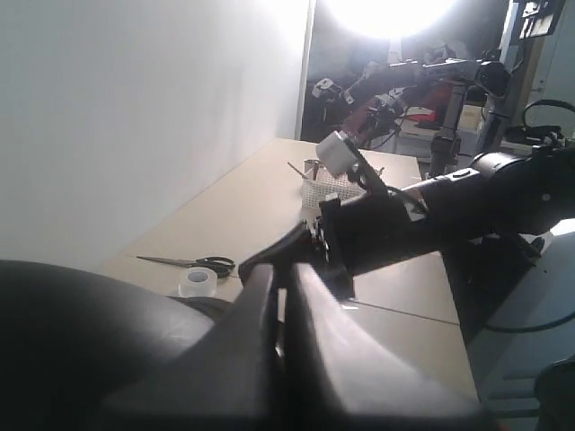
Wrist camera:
Operator: Depth to the spot at pixel x=205, y=370, please. (in millimeters)
Robot: The depth is 65 millimetres.
Operator: Which is farther away in this picture, the spot at pixel x=147, y=181 or the spot at pixel x=117, y=92?
Robot: It's the spot at pixel x=147, y=181.
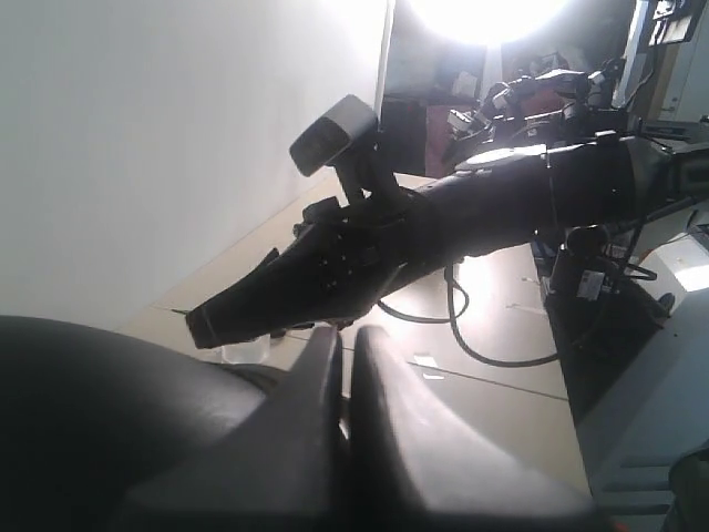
Operator: Depth to the spot at pixel x=70, y=206, please. (in millimeters)
Robot: The depth is 663 millimetres.
Operator: Which is farther away in this picture, the spot at pixel x=164, y=39 or the spot at pixel x=227, y=268?
Robot: It's the spot at pixel x=227, y=268.
